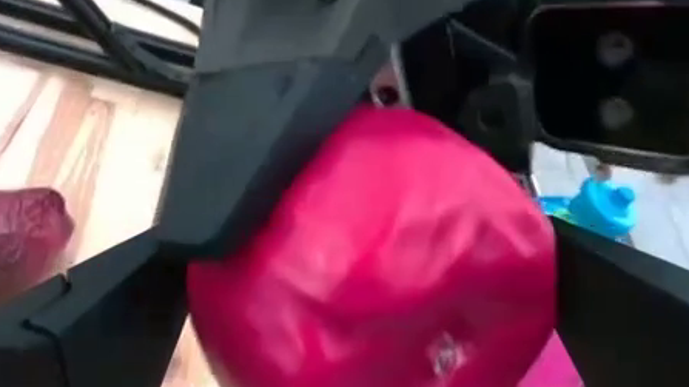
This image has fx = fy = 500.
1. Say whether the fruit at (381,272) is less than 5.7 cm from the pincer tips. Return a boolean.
true
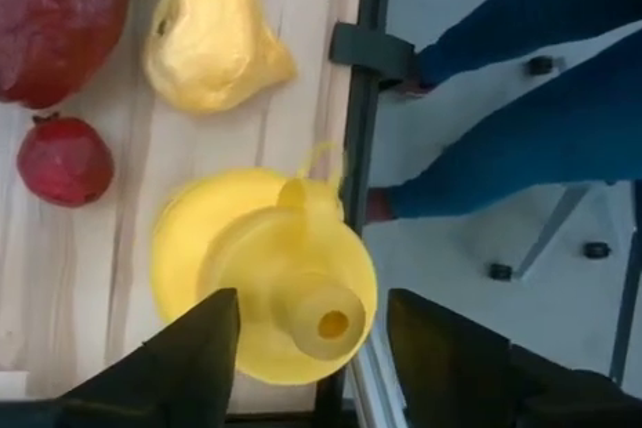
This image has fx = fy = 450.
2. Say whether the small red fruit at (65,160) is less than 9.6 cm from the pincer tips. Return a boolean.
false
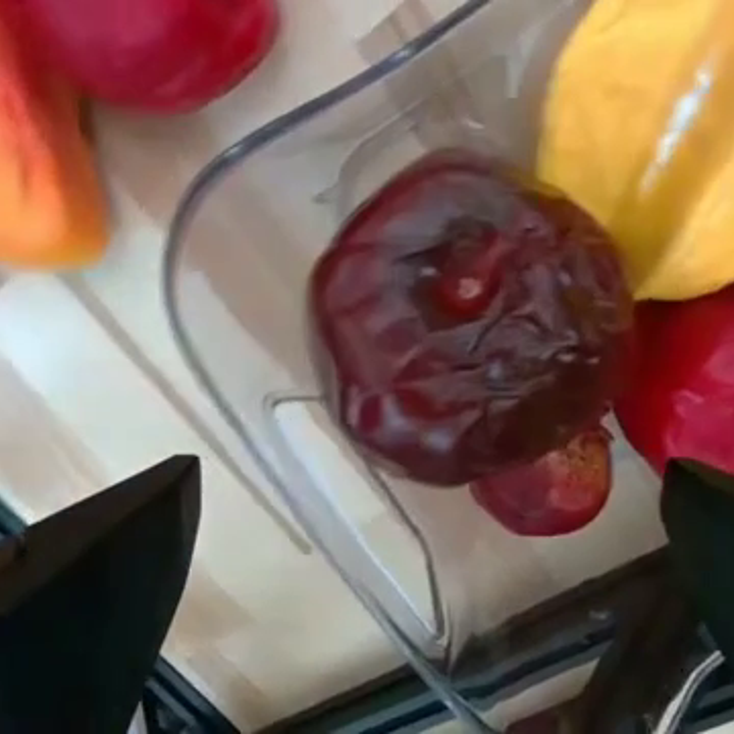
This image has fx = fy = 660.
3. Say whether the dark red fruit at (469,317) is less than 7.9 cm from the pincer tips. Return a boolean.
true
